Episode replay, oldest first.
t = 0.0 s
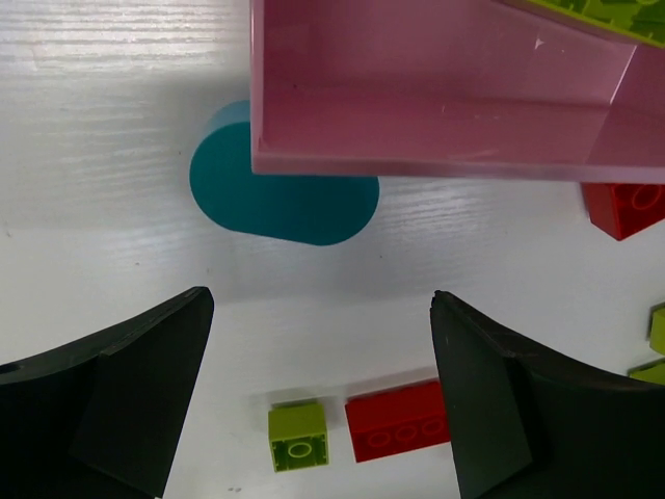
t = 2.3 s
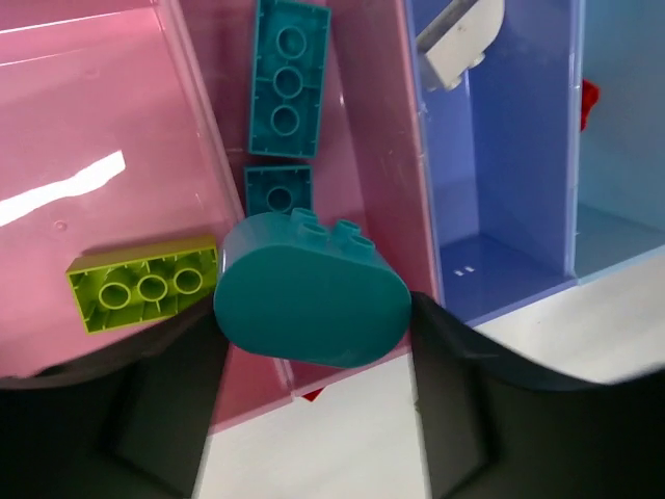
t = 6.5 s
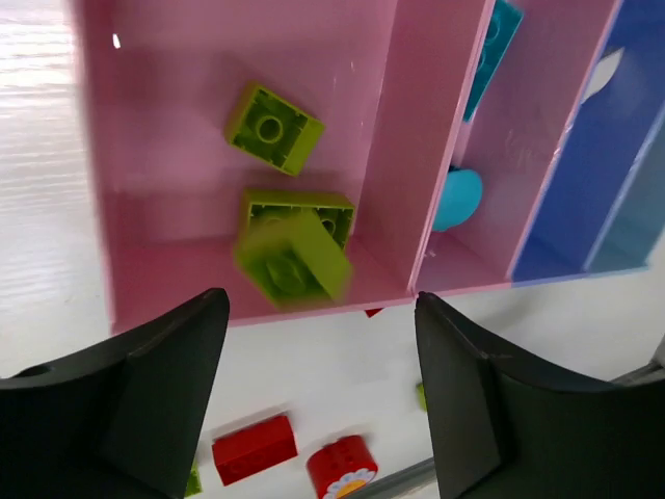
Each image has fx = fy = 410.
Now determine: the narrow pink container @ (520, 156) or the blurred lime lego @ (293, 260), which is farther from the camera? the narrow pink container
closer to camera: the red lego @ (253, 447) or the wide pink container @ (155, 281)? the wide pink container
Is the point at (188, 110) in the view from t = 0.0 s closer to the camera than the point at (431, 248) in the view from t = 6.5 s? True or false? true
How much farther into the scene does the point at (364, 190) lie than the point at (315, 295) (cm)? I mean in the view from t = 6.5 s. 5.2 cm
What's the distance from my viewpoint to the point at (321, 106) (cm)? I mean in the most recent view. 22.9 cm
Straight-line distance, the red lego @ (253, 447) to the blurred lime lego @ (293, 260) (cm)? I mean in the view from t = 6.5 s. 19.2 cm
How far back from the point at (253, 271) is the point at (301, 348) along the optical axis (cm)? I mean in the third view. 10.8 cm
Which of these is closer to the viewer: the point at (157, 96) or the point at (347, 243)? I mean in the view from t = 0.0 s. the point at (157, 96)
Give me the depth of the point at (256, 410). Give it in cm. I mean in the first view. 23.6 cm
